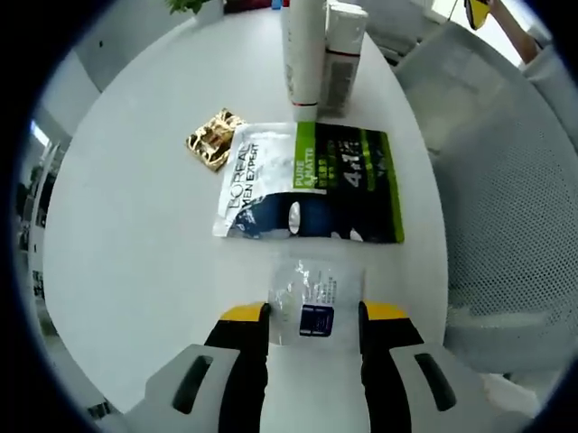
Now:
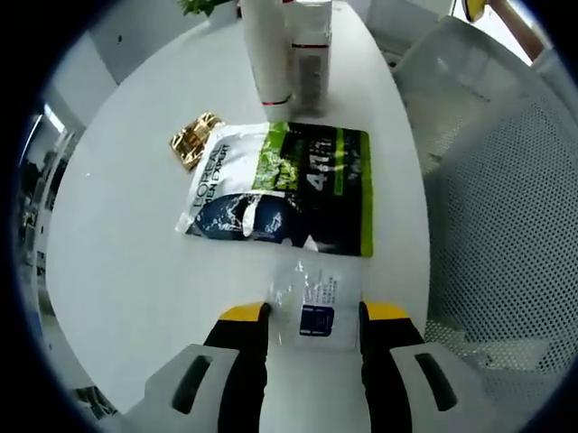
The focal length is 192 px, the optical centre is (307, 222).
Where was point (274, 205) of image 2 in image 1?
[317, 202]
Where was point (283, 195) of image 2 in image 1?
[324, 192]
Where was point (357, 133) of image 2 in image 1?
[377, 134]
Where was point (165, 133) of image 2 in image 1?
[177, 133]
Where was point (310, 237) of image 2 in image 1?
[353, 230]
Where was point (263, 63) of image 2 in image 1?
[304, 67]
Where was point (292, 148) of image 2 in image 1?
[324, 148]
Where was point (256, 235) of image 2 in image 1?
[303, 232]
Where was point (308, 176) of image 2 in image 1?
[345, 174]
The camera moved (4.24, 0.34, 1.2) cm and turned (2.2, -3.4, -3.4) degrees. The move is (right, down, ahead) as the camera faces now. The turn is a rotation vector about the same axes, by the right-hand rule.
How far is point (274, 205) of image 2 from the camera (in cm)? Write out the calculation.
Match in image 1: (317, 202)
Lens distortion: small
With the camera's turn undone = (317, 202) rotated by (-2.2, 3.4, 3.4) degrees = (329, 210)
Disparity in x = 329 − 274 = 55 px
Pixels from centre = 329 − 307 = 22 px
Depth = (focal length × move right − pixels from centre × move ahead) ÷ disparity = (192 × 4.24 − 22 × 1.2) ÷ 55 = (814.08 − 26.4) ÷ 55 = 787.68 ÷ 55 = 14.3 cm
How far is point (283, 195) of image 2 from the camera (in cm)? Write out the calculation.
Match in image 1: (324, 192)
Lens distortion: small
With the camera's turn undone = (324, 192) rotated by (-2.2, 3.4, 3.4) degrees = (337, 201)
Disparity in x = 337 − 283 = 54 px
Pixels from centre = 337 − 307 = 30 px
Depth = (focal length × move right − pixels from centre × move ahead) ÷ disparity = (192 × 4.24 − 30 × 1.2) ÷ 54 = (814.08 − 36) ÷ 54 = 778.08 ÷ 54 = 14.4 cm
